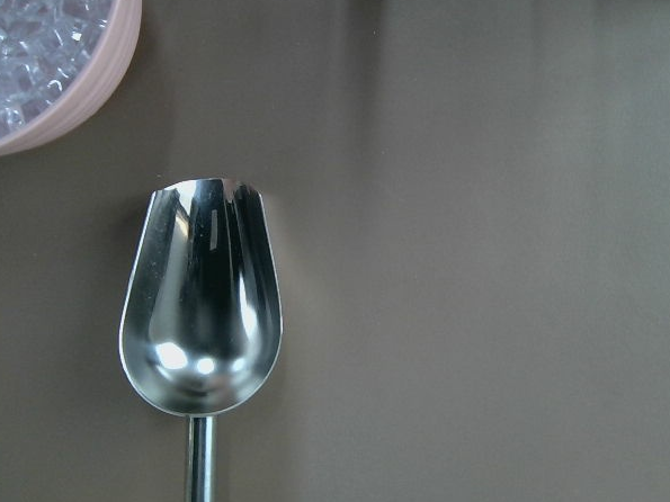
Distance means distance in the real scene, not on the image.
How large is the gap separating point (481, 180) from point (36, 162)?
29.4 centimetres

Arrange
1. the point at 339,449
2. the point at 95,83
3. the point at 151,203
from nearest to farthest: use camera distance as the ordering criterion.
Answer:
the point at 95,83
the point at 151,203
the point at 339,449

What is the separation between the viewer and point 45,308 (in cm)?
35.1

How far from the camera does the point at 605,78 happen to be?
1.093ft

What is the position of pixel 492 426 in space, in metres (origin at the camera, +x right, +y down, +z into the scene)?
(0.103, 0.115, 0.341)

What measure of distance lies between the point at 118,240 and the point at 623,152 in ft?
1.10

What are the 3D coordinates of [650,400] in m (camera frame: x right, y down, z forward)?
(0.206, 0.098, 0.337)

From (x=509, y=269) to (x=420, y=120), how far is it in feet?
0.37

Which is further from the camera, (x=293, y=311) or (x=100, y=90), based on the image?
(x=293, y=311)

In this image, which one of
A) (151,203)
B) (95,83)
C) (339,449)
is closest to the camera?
(95,83)

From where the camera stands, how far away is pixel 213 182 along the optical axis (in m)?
0.33

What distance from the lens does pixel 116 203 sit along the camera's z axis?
1.141 ft

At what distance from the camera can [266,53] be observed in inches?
13.42

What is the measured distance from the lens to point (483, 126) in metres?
0.34

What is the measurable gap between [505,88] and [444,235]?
10.4cm

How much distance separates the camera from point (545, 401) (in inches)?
13.37

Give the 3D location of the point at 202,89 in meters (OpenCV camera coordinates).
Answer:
(-0.087, -0.107, 0.343)

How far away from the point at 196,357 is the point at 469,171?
209 mm

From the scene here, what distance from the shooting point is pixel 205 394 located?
12.55 inches

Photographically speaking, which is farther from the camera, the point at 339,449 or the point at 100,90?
the point at 339,449

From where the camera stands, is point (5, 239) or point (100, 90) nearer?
point (100, 90)

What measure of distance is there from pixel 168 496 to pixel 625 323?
0.32m

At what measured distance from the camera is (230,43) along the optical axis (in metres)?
0.34
